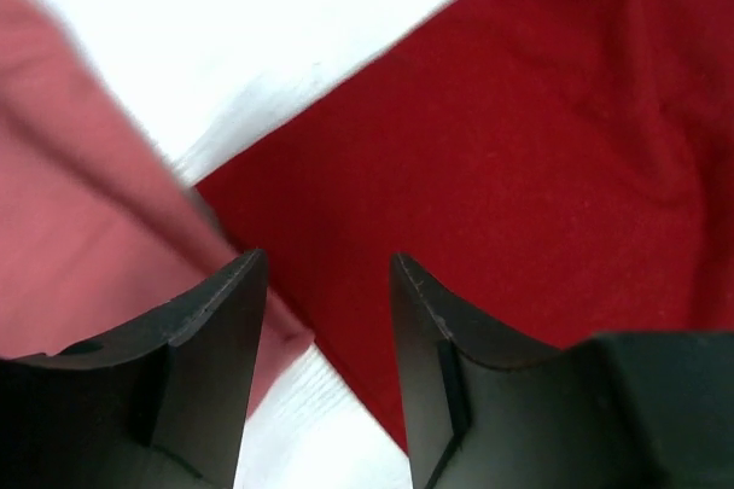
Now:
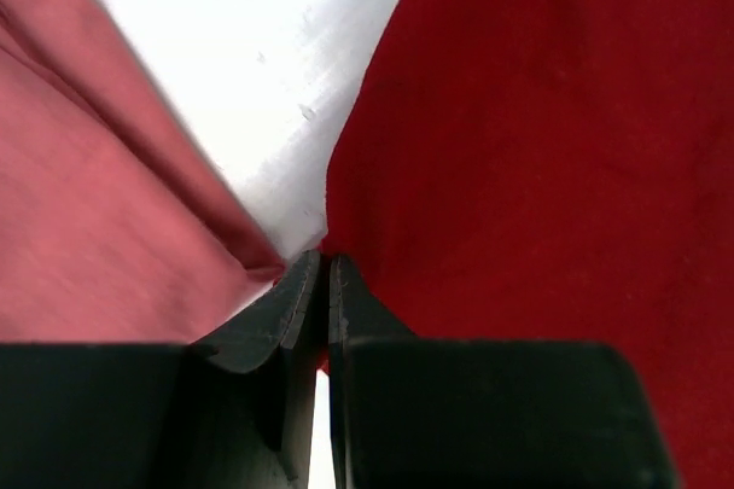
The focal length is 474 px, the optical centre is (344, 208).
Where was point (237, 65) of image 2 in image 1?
[247, 125]
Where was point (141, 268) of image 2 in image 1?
hidden
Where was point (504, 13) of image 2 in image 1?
[497, 59]
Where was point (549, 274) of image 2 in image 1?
[566, 298]
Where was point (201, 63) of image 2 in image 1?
[207, 126]
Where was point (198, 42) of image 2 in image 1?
[204, 105]
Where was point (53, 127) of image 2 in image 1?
[53, 208]
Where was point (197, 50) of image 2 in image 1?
[203, 112]
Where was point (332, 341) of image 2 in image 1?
on the gripper
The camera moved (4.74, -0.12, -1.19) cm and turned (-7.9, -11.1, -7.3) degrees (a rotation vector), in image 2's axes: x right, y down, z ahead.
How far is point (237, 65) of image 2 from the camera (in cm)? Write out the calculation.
Same point in image 1: (247, 125)
Lens distortion: small
Without the rotation = (247, 125) rotated by (7.9, 11.1, 7.3) degrees = (354, 52)
Parallax in x = 354 - 237 = 117 px
Pixels from centre = 354 - 344 = 10 px
Depth = (focal length × move right - pixels from centre × move ahead) / parallax = (474 × 4.74 - 10 × (-1.19)) / 117 = (2246.76 - (-11.9)) / 117 = 2258.66 / 117 = 19.3 cm
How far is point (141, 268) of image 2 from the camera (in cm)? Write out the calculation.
Same point in image 1: hidden, so can't triangulate
Estimated depth ≈ 18.7 cm
